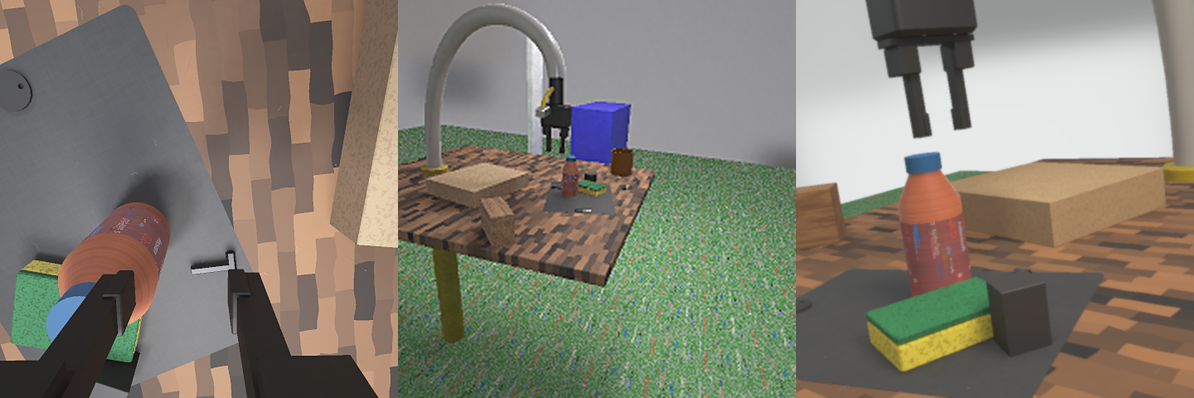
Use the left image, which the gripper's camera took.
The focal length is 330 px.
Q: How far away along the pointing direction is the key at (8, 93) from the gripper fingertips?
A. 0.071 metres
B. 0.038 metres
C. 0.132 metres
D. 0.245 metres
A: C
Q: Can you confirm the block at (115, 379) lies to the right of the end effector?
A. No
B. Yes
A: A
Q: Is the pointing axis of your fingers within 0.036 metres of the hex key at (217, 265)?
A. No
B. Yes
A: A
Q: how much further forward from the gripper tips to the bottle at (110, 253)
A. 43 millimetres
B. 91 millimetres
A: A
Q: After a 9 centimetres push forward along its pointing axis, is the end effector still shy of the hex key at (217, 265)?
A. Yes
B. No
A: A
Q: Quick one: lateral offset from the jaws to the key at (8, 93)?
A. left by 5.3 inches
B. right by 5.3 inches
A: A
